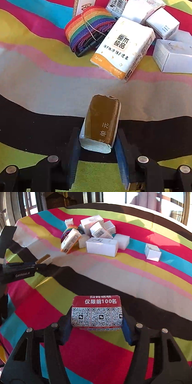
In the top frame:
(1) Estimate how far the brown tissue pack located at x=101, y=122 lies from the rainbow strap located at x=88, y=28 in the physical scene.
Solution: 13.4 cm
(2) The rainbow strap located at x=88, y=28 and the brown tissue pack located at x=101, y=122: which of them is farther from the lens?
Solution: The rainbow strap
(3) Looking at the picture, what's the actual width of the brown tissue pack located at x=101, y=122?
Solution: 2.6 cm
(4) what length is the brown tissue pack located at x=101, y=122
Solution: 4.7 cm
